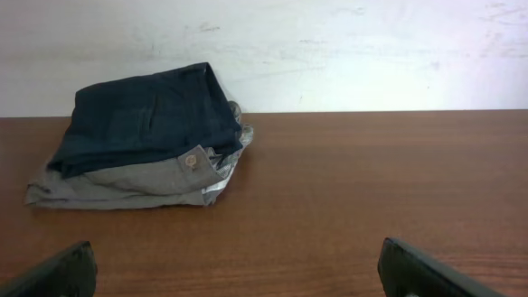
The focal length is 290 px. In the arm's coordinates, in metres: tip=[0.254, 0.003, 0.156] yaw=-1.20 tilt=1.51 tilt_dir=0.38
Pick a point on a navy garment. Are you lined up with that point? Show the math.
Navy garment: at (145, 117)
Spot straight below the gripper: below the image
Offset right in the image ≈ -0.144 m
Offset up in the image ≈ 0.341 m
Image right, in the arm's axes = (cos(yaw), sin(yaw)) = (cos(-1.20), sin(-1.20)) = (0.362, -0.932)
Image up, in the arm's axes = (-sin(yaw), cos(yaw)) = (0.932, 0.362)
Move = offset right · image right + offset up · image up = -0.144 · (0.362, -0.932) + 0.341 · (0.932, 0.362) = (0.266, 0.258) m
New position = tip + move = (0.254, 0.003) + (0.266, 0.258) = (0.520, 0.261) m
Distance to move = √(0.266² + 0.258²) = 0.371 m
Lined up (within 0.02 m)? 0.371 ≥ 0.02, so no
